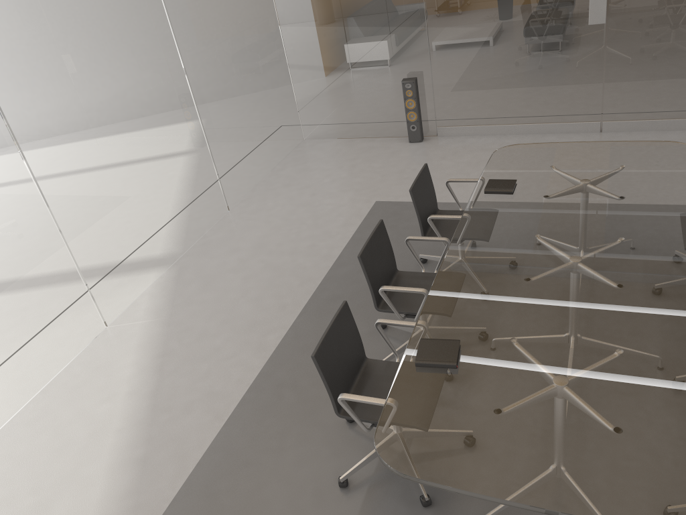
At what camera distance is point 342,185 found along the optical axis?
6.11 metres

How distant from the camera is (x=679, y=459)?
2016mm

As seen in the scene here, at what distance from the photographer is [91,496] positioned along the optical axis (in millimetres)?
3258

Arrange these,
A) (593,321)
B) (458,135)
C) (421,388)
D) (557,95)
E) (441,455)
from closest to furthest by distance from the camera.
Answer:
(441,455) → (421,388) → (593,321) → (557,95) → (458,135)

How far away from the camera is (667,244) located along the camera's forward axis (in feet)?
10.0

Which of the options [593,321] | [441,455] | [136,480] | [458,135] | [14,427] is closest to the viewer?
[441,455]

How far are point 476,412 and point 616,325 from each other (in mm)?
796

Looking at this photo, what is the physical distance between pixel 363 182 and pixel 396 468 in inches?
165

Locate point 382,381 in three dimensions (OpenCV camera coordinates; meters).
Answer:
(0.20, 0.63, 3.00)

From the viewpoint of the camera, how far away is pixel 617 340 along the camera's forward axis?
254 cm

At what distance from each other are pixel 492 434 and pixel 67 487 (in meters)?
2.46

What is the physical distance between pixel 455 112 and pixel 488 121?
1.18 ft

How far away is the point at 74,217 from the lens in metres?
4.30

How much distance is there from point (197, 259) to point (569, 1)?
4185mm

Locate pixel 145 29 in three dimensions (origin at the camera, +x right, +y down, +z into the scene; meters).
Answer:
(-1.61, -1.86, 4.85)

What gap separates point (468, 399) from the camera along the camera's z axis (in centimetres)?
241

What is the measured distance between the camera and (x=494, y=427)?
227 centimetres

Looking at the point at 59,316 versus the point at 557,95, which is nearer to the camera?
the point at 59,316

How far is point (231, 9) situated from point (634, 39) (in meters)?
3.86

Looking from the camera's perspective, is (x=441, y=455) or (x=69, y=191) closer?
(x=441, y=455)

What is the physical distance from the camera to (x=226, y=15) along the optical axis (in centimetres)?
584

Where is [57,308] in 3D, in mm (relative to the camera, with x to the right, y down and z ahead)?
(-2025, 359, 4221)
